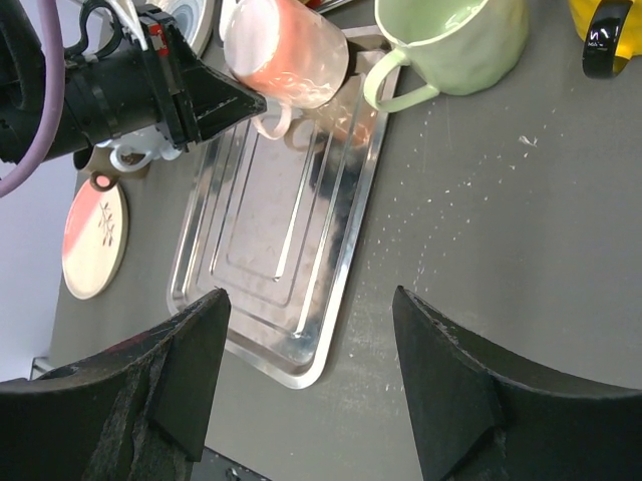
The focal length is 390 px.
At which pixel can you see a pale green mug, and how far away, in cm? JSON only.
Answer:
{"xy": [451, 40], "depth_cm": 24.1}

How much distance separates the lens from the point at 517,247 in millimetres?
278

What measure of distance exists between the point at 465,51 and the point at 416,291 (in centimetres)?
17.7

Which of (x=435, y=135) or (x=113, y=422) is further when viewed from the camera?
(x=435, y=135)

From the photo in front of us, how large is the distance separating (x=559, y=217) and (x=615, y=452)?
0.259 metres

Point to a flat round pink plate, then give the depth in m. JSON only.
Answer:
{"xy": [95, 235], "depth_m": 0.652}

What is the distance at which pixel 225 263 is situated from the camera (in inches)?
18.13

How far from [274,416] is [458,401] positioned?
0.342m

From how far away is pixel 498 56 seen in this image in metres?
0.269

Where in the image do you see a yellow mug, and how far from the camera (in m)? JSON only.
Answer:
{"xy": [607, 25], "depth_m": 0.199}

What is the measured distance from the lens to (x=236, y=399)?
42.1 centimetres

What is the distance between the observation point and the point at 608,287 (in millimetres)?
244

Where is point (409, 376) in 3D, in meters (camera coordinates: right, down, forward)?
(0.028, 0.042, 0.124)

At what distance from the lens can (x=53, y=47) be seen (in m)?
0.219

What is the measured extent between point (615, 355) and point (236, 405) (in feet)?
1.125

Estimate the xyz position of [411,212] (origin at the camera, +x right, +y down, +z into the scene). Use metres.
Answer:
(0.076, -0.026, 0.330)

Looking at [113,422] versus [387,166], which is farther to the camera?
[387,166]

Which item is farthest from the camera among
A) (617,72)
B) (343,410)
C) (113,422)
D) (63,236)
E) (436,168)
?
(63,236)

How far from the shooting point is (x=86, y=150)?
1.855 feet

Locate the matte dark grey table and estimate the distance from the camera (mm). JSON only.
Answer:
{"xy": [482, 220], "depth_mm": 295}

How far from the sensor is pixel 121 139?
0.479 m
